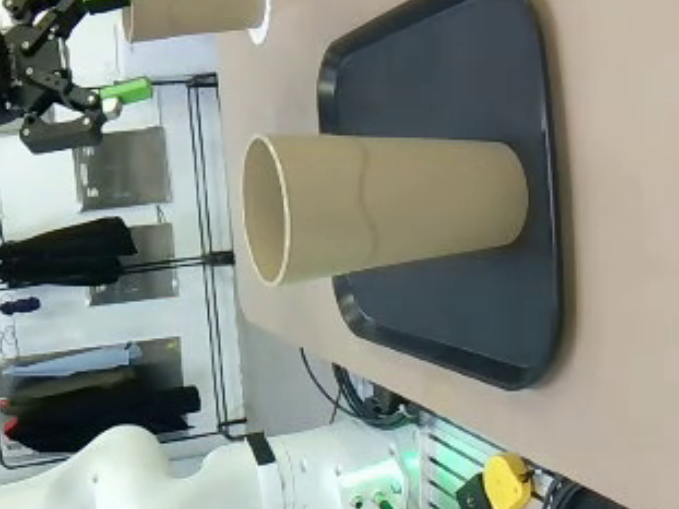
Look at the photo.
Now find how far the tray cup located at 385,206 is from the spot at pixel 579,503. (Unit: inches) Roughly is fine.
Somewhere around 15 in.
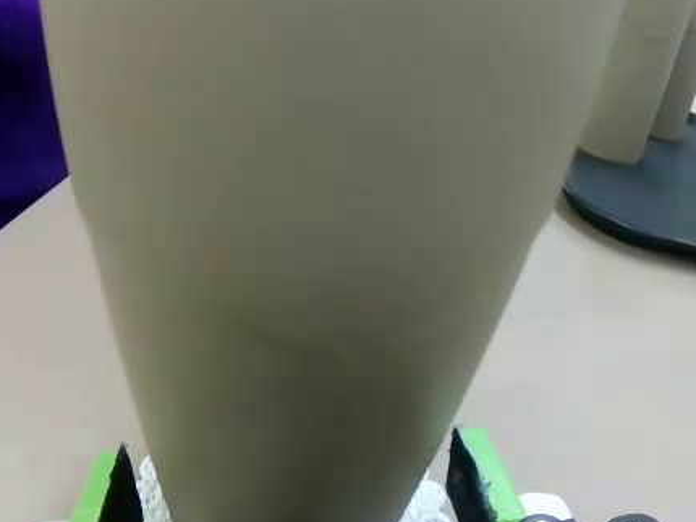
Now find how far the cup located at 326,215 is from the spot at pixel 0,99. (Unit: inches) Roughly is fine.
Somewhere around 18 in.
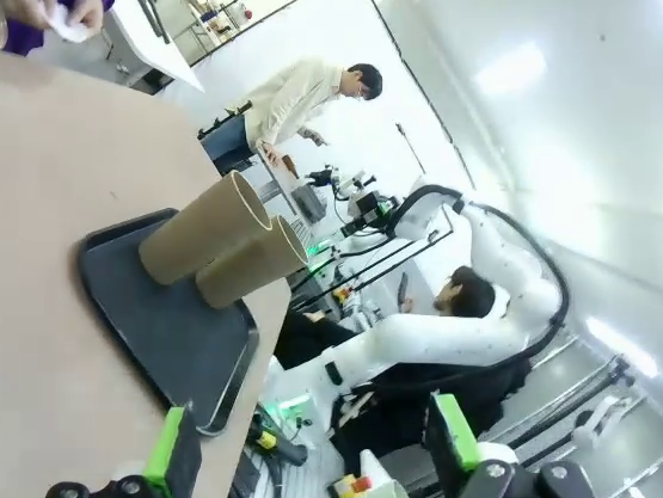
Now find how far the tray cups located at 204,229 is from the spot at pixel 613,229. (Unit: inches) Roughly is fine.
Somewhere around 120 in.
